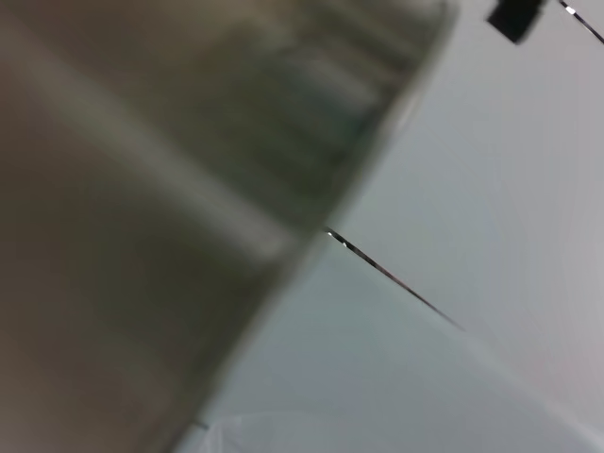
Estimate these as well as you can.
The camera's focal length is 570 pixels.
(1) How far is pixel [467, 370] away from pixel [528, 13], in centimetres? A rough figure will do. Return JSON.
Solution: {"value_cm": 47}
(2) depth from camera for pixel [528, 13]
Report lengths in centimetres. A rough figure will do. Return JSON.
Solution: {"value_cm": 64}
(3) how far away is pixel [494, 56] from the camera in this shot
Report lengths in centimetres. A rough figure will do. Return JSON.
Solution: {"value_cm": 67}
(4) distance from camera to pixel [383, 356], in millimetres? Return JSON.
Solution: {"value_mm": 748}
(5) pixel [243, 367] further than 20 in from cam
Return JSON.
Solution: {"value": true}
